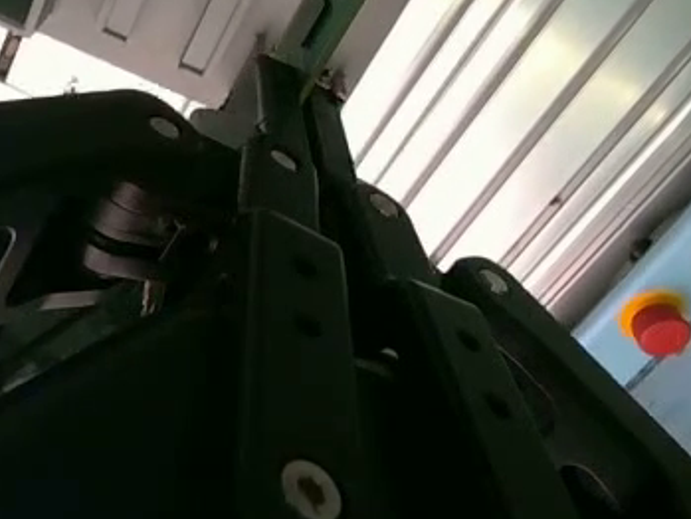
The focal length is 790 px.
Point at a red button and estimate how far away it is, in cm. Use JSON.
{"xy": [662, 331], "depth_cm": 42.8}
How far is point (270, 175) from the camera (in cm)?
11.5
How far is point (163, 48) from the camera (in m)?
0.410
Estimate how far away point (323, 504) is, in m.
0.063
